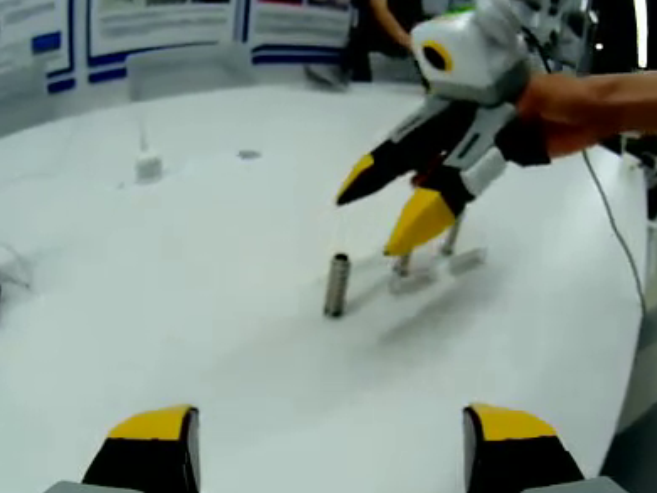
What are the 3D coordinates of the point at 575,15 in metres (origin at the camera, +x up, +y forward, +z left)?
(2.099, 2.162, -2.260)

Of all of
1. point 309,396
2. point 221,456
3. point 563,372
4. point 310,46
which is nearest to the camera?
point 221,456

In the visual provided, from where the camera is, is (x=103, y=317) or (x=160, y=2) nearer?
(x=103, y=317)

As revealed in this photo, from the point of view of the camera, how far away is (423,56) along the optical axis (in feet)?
0.74

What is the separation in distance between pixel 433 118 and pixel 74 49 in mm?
2073

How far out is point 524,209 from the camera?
51.4 cm

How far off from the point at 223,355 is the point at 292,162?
1.215 feet

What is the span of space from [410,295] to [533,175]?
0.54m

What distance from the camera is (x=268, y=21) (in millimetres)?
2043

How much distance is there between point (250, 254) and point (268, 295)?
6.0cm

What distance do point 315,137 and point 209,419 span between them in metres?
0.57

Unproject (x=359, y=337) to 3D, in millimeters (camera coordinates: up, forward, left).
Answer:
(-71, 273, -24)

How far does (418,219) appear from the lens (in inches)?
7.77

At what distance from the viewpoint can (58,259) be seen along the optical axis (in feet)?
0.96

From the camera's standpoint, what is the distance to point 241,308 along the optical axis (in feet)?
0.93

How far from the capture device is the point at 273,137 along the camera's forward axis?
2.127 ft

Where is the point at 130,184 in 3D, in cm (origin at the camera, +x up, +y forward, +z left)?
(8.7, 44.1, 27.7)

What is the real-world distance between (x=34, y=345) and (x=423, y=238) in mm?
305

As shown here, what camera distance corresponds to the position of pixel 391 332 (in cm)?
28.0

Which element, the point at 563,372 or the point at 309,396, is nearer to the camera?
the point at 309,396

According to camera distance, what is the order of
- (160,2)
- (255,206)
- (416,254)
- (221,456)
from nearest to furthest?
(221,456) < (416,254) < (255,206) < (160,2)

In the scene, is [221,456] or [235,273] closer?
[221,456]

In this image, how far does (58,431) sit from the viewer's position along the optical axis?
0.16 m
